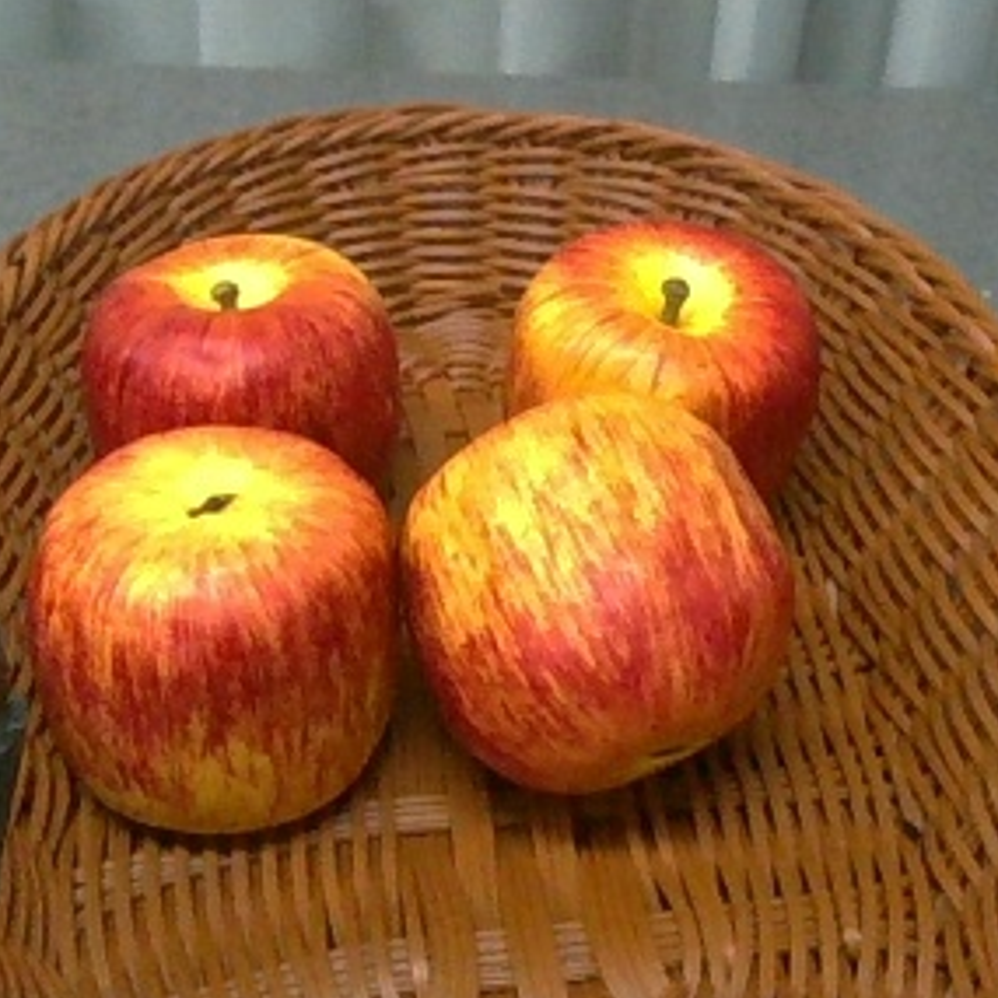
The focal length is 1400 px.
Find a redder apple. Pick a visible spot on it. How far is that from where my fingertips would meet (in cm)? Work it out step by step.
Where the fingertips would meet: at (563, 623), depth: about 10.2 cm
Redder apple: at (211, 579), depth: about 22.9 cm
Forward = object depth - fingertip depth = 22.9 - 10.2 = 12.7 cm
Right of the fingertips: about -4.6 cm
Down from the fingertips: about 2.0 cm
Straight-line distance = sqrt(forward^2 + right^2 + down^2) = sqrt(12.7^2 + (-4.6)^2 + 2.0^2) = 13.7 cm
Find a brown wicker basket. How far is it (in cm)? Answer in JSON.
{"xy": [905, 919], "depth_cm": 24.2}
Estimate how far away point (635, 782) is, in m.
0.268
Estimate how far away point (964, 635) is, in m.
0.276
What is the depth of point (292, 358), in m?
0.290
